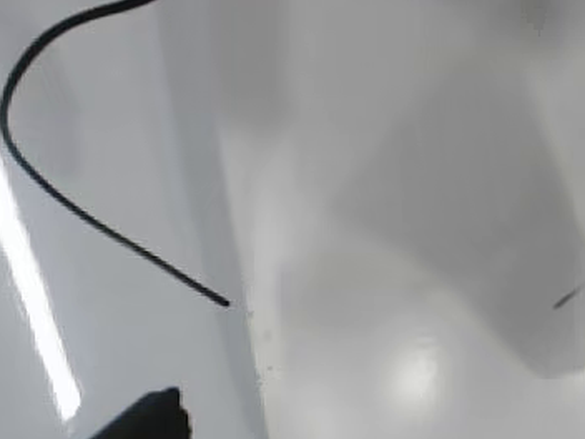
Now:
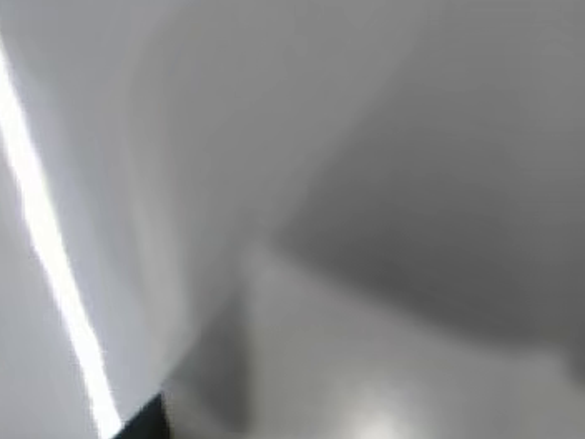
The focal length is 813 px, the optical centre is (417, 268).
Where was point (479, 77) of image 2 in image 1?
out of view
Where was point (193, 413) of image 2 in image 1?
moved
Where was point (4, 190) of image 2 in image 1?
out of view
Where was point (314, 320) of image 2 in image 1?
out of view
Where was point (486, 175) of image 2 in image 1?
out of view
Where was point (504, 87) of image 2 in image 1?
out of view
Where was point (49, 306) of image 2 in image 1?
out of view
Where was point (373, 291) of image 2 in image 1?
out of view
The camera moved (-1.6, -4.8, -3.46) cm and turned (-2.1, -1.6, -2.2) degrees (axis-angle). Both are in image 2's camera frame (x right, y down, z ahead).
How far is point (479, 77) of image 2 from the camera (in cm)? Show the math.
Same point in image 1: out of view, so can't triangulate
Depth by eye ≈ 7.6 cm
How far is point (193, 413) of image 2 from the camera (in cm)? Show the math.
Same point in image 1: it moved, so can't triangulate
Depth by eye ≈ 10.0 cm
